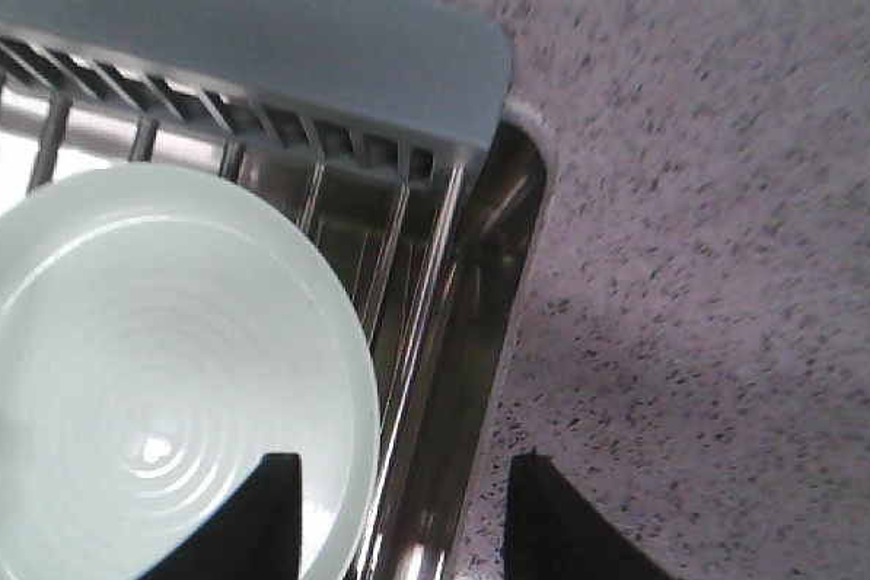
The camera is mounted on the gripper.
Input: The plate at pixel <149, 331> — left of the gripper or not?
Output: Yep.
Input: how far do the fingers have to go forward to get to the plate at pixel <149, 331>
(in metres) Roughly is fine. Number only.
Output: 0.14
